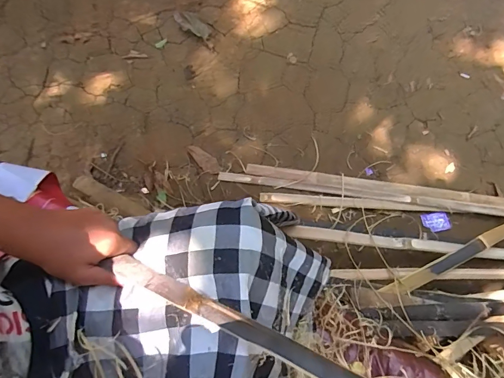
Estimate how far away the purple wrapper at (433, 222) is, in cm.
113.9
